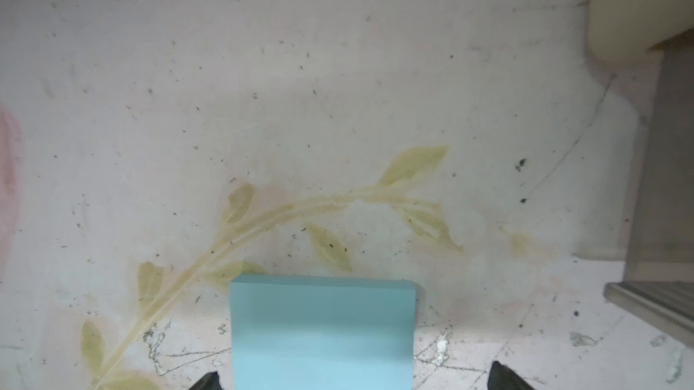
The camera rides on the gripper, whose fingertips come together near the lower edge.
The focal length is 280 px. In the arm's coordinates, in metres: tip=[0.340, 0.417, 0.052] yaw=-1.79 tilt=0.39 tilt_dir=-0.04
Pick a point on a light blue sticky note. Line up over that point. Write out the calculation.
Light blue sticky note: pixel (321, 333)
Spot straight below the gripper: (359, 354)
Offset right in the image ≈ -0.015 m
Offset up in the image ≈ 0.009 m
Image right, in the arm's axes = (cos(yaw), sin(yaw)) = (cos(-1.79), sin(-1.79)) = (-0.217, -0.976)
Image up, in the arm's axes = (-sin(yaw), cos(yaw)) = (0.976, -0.217)
Move = offset right × image right + offset up × image up = -0.015 × (-0.217, -0.976) + 0.009 × (0.976, -0.217) = (0.012, 0.013) m
Target = tip + move = (0.340, 0.417) + (0.012, 0.013) = (0.352, 0.430) m
Length of the move = √(0.012² + 0.013²) = 0.018 m
Lined up already (within 0.02 m)? 0.018 < 0.02, so yes
